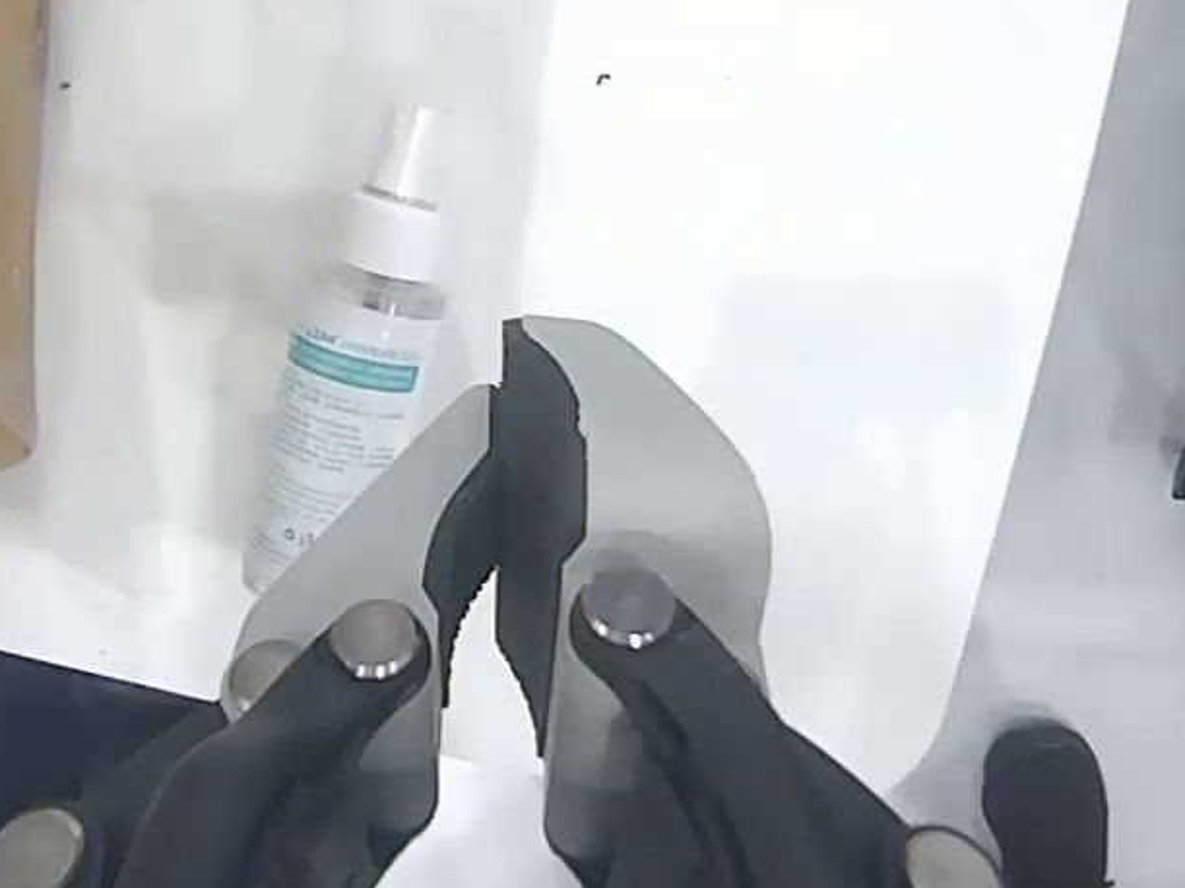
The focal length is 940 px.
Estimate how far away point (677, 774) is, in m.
0.078
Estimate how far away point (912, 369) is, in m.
0.249
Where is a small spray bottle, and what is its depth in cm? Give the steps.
Location: (371, 318)
Endpoints: (293, 335), (424, 371)
Apparent size = sqrt((424 - 293)^2 + (371 - 335)^2) = 136 px
Real size ≈ 3.5 cm
Distance = focal length * real size / apparent size = 940 * 3.5 / 136 = 24.2 cm
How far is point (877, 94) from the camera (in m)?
0.238
